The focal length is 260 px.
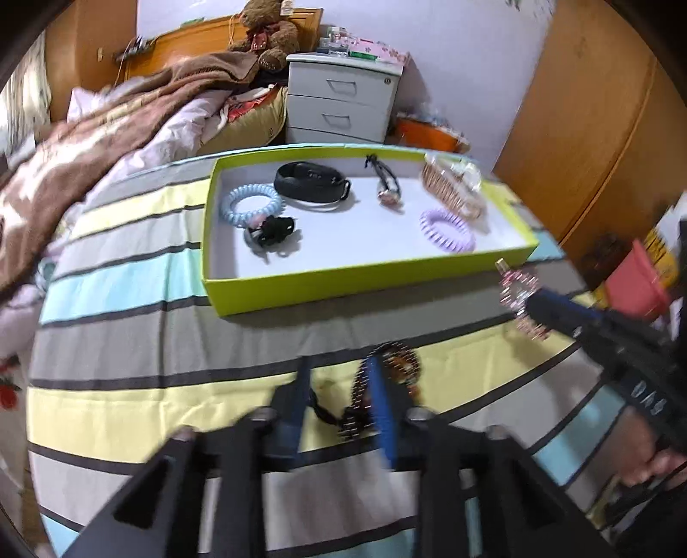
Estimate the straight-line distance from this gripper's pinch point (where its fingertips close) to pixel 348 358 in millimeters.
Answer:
18

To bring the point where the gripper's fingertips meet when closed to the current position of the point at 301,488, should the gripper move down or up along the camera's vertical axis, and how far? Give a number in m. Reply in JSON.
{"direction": "down", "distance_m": 0.060}

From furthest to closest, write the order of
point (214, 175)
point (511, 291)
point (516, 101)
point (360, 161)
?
point (516, 101) → point (360, 161) → point (214, 175) → point (511, 291)

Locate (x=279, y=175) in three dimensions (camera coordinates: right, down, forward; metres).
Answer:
(-0.050, -0.099, 0.198)

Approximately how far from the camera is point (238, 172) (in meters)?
0.21

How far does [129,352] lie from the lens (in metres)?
0.12

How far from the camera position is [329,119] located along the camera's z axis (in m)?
0.81

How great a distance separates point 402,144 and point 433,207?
0.93m

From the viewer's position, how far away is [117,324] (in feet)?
0.43

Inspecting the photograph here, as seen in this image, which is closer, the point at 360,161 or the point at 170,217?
the point at 170,217

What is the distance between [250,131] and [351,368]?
843mm

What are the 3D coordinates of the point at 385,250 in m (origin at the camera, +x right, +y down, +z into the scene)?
(0.035, -0.035, 0.198)

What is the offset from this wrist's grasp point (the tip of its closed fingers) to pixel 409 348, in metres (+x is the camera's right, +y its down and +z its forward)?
(0.043, -0.003, 0.024)

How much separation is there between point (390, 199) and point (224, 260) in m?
0.15

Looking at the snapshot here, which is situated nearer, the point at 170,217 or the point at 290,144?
the point at 170,217

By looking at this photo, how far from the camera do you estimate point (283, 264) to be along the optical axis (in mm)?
176

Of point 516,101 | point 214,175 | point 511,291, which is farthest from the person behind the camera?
point 516,101

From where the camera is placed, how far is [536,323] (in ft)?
0.41

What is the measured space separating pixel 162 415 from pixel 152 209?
0.19 meters

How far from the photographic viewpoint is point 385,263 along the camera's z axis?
148 mm

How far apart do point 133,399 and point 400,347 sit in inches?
6.46

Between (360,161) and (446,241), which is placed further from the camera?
(360,161)

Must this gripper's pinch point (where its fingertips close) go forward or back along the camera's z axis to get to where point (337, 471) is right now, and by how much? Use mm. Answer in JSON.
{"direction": "back", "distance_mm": 19}

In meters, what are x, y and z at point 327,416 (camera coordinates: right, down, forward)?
(-0.006, 0.063, 0.127)

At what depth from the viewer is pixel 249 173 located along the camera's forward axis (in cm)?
21.9

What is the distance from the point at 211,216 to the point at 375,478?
0.19 m

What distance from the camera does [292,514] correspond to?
0.310 ft
